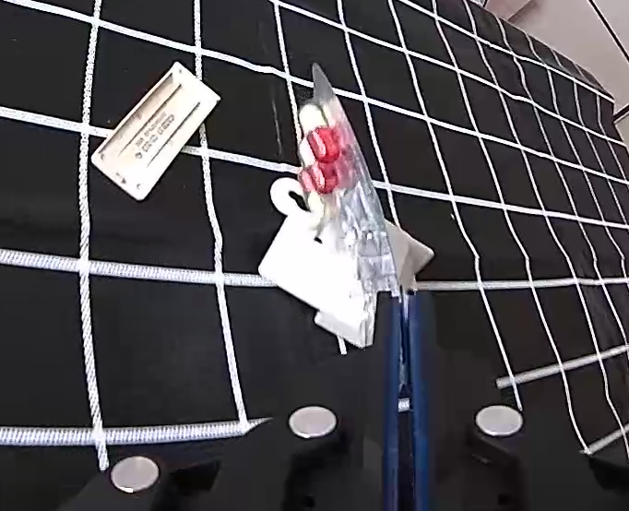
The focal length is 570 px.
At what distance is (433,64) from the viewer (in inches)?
13.63

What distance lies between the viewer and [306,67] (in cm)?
27.1

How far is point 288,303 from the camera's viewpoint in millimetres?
209

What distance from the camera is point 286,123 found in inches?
9.72

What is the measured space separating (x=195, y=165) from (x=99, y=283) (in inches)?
2.48

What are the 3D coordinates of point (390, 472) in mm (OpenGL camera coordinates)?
(10, -32, -78)

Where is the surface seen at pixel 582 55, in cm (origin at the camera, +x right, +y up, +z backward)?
(100.9, 74.2, -187.2)

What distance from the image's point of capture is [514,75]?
41.8cm

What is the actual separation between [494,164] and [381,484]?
0.978 feet

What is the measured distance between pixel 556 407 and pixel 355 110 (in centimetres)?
19.0

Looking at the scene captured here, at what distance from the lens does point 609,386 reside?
1.037 feet

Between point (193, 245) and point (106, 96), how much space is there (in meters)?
0.07

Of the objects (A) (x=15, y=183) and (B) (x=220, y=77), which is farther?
(B) (x=220, y=77)

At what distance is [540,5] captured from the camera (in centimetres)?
202.5

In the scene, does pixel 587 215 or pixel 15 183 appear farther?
pixel 587 215

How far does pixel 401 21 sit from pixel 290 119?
14.8cm

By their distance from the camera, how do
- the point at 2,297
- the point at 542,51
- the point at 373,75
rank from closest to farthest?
the point at 2,297 → the point at 373,75 → the point at 542,51

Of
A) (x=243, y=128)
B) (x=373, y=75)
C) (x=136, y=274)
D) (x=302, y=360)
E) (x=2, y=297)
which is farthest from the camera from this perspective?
(x=373, y=75)

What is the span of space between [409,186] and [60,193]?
0.17m

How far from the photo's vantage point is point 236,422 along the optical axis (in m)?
0.18

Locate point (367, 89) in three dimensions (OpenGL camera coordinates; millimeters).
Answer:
(28, 89, -294)

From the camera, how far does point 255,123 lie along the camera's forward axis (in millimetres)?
236

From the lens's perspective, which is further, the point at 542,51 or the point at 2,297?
the point at 542,51
